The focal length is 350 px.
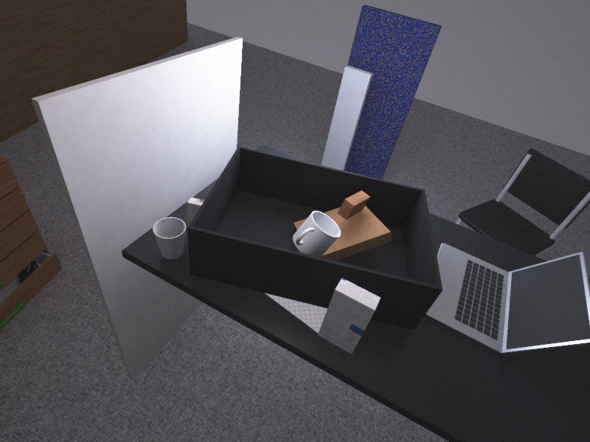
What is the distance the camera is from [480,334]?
915 mm

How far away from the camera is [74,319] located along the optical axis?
1.765 metres

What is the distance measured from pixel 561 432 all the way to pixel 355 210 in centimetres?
68.4

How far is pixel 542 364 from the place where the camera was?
0.893 metres

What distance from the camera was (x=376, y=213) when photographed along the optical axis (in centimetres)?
117.7

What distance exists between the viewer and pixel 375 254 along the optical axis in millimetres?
1089

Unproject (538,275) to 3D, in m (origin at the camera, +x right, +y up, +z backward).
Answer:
(0.700, -0.156, -1.016)

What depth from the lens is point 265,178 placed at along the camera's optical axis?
116.8cm

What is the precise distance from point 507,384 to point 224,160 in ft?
4.075

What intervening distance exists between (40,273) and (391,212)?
177.2 centimetres

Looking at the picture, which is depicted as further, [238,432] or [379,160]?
[379,160]

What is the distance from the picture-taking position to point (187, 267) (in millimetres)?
945

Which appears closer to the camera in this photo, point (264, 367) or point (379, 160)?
point (264, 367)

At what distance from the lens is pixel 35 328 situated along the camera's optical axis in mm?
1700

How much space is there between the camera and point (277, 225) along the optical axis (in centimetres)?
111.6

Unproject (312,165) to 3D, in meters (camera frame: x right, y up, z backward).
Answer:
(0.054, 0.174, -1.103)

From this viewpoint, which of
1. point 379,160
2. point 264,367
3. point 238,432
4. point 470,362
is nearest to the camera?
point 470,362

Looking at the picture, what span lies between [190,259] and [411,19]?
211.8 centimetres

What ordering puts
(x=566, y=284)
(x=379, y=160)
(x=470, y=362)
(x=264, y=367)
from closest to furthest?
(x=470, y=362) → (x=566, y=284) → (x=264, y=367) → (x=379, y=160)

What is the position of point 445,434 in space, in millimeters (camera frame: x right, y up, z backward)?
(315, -446, -737)

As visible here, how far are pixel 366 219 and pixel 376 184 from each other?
146mm

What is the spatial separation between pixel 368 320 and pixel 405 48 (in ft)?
6.959
